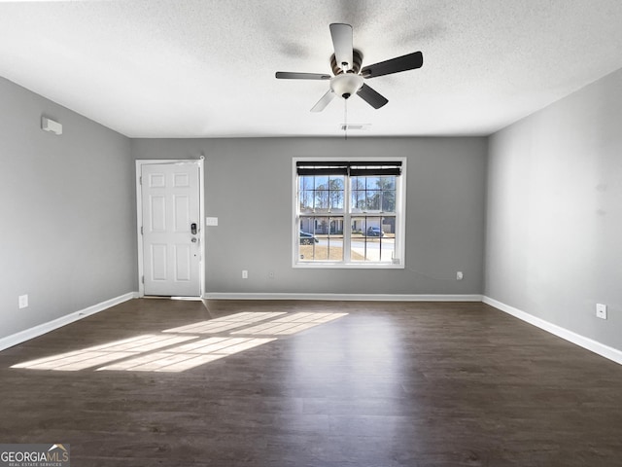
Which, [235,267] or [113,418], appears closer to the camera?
[113,418]

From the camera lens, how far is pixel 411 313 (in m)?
3.67

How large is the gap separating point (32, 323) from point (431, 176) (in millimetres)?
5253

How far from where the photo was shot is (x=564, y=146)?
2961mm

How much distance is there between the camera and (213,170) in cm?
435

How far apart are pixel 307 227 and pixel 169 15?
3.13 metres

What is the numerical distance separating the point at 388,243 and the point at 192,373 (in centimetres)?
330

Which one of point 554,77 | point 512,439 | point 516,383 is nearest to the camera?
point 512,439

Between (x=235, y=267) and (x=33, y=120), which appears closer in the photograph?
(x=33, y=120)

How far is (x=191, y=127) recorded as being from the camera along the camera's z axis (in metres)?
3.89

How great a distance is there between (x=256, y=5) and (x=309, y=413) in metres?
2.58

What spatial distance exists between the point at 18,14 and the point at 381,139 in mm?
3895

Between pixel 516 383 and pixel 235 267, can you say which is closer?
pixel 516 383

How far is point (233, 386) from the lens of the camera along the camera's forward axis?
201 cm

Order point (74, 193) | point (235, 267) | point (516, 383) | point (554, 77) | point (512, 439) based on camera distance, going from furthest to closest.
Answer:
point (235, 267), point (74, 193), point (554, 77), point (516, 383), point (512, 439)

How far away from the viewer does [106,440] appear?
1.51m

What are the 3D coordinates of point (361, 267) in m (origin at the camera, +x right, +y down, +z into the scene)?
(0.79, 0.53, 4.34)

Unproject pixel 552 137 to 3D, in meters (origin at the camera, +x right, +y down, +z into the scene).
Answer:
(2.71, -1.07, 3.10)

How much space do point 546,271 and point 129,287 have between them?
18.8 feet

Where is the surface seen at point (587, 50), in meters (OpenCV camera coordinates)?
(2.13, -1.41, 2.12)

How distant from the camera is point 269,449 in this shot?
145 cm

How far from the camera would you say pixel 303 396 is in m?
1.90

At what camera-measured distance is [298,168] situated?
4348 millimetres
